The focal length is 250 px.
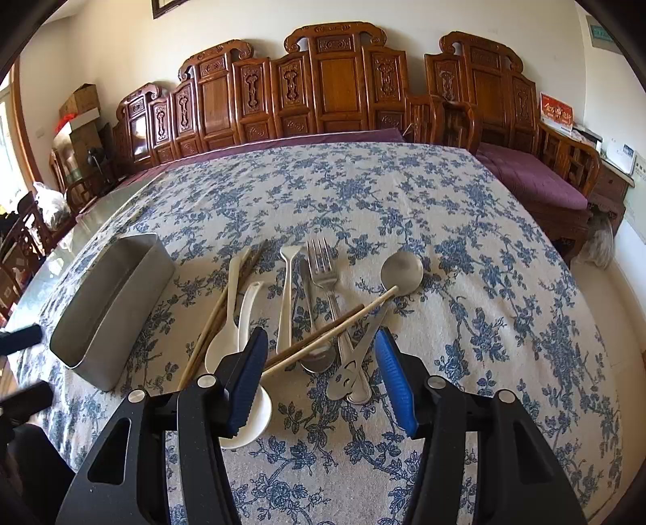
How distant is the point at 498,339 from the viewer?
0.180 meters

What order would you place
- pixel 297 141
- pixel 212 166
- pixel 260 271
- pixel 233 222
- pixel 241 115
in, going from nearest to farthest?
pixel 260 271 → pixel 233 222 → pixel 212 166 → pixel 297 141 → pixel 241 115

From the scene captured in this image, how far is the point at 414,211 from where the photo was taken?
0.334 meters

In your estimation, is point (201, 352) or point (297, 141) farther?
point (297, 141)

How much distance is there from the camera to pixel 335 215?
1.123ft

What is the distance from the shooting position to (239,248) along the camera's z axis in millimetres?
315

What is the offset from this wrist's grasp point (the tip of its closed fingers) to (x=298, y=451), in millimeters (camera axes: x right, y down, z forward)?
(-17, 90, 13)

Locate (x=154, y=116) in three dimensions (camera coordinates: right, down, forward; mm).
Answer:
(-1131, -1054, 1149)

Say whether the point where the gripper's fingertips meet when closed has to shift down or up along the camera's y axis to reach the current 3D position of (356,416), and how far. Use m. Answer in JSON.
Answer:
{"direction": "down", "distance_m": 0.068}

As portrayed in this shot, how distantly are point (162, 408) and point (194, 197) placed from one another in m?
0.503

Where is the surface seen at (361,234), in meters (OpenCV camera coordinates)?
(0.050, -0.047, 0.306)

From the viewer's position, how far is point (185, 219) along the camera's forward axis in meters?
0.396

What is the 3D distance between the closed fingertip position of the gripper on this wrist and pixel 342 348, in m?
0.074

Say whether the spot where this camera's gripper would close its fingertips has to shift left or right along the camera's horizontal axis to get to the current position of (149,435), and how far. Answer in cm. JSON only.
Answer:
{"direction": "left", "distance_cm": 5.4}

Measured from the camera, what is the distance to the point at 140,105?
109.1 centimetres

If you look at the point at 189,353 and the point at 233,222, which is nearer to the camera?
the point at 189,353

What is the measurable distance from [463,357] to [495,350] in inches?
1.39

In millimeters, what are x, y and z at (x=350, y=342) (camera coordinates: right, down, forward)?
(24, 57, 199)

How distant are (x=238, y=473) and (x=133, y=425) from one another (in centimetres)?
13.0

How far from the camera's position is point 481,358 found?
17.2 cm

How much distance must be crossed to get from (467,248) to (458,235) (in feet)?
0.091

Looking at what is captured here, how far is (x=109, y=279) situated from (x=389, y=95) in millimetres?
1303

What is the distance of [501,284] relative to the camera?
22.3cm

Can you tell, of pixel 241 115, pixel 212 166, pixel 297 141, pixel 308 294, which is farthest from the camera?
pixel 241 115

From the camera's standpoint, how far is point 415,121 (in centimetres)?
82.1

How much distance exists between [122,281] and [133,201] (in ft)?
1.344
